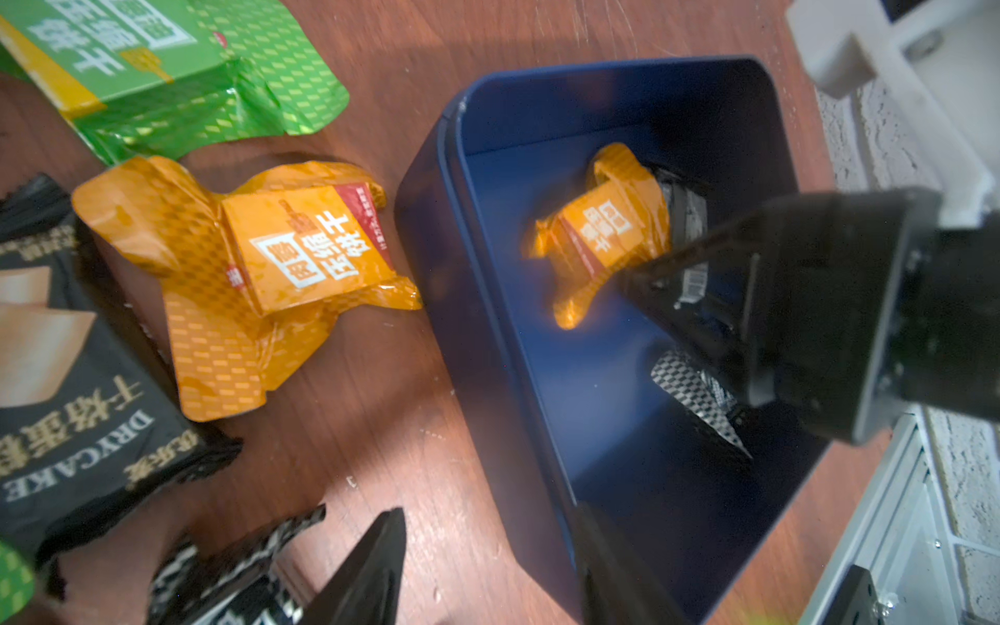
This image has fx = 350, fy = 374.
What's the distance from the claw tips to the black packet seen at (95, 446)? Distance is 4.0in.
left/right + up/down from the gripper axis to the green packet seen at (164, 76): 3.5in left and 4.0in up, roughly.
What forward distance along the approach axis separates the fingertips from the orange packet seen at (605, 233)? It's 4.2in.
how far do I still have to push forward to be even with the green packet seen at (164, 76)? 2.0in more.
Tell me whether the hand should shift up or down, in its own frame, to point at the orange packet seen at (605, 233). It's up.
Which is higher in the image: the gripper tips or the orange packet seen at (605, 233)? In the image, the orange packet seen at (605, 233) appears higher than the gripper tips.
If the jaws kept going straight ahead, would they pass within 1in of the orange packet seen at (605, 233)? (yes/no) No.
